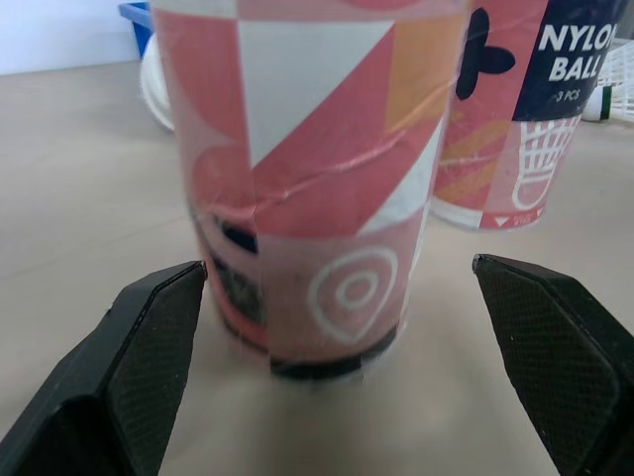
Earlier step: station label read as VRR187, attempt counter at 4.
- Estimate depth: point column 420, row 68. Tell me briefly.
- Roughly 0.067 m from the viewpoint.
- What's the depth of point column 461, row 128 in this frame? Tell me briefly.
- The depth is 0.158 m.
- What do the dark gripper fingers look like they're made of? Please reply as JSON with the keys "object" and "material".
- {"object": "gripper fingers", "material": "black plastic"}
- Point column 203, row 59 nearer to the lens than point column 349, row 411? Return a boolean.
- True
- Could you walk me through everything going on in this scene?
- Two dark gripper fingers reach in from the lower corners toward a pink, white and orange patterned cylinder on a pale surface. A similar container stands behind it to the right, with a dark label and a drawing on its side. Part of a blue object shows at the upper left, and some white items sit near the edges in the background.
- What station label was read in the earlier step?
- The station label was read as VRR187.
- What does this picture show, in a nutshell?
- It shows a gripper's two fingers on either side of a colorful patterned cylinder on a pale tabletop, with another similar container behind it.
- Find the depth of the pink tube at pixel column 307, row 178. Use a full sentence.
- The pink tube at pixel column 307, row 178 sits about 0.072 m away.
